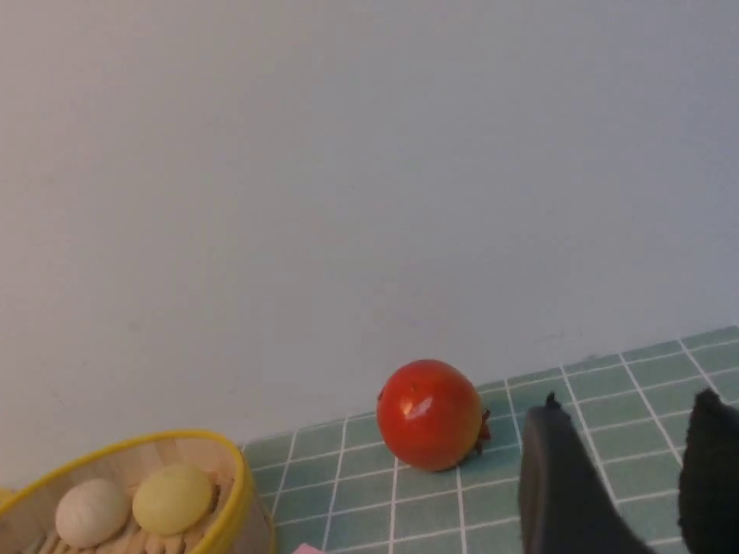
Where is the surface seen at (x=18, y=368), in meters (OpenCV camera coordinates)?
(-0.322, 0.084, 0.634)

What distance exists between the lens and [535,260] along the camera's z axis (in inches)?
22.64

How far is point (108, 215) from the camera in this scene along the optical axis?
1.867 ft

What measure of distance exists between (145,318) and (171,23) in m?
0.25

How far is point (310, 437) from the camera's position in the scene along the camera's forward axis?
2.066ft

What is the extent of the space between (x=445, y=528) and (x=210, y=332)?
269 millimetres

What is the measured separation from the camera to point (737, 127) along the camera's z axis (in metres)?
0.53

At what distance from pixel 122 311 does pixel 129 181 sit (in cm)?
12.0

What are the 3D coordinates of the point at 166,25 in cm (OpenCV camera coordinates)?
(-14.6, -18.2, 50.5)

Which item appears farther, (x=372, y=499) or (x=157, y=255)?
(x=157, y=255)

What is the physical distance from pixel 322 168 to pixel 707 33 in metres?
0.29

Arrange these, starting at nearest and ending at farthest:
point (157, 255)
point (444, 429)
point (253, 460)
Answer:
1. point (444, 429)
2. point (157, 255)
3. point (253, 460)

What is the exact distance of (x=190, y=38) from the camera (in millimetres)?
508

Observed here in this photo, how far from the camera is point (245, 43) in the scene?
50.9 centimetres

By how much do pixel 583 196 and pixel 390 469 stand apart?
0.26m

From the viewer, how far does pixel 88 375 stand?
63.5 cm

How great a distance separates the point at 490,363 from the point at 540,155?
0.19 metres

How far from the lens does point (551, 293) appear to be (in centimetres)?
58.9

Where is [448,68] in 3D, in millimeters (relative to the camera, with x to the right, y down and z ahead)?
(57, -151, 512)

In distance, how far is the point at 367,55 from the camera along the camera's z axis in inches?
20.05

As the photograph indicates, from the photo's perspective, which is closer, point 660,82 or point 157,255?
point 660,82

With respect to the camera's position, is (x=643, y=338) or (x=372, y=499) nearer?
(x=372, y=499)

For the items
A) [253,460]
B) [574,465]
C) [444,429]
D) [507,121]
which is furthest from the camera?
[253,460]
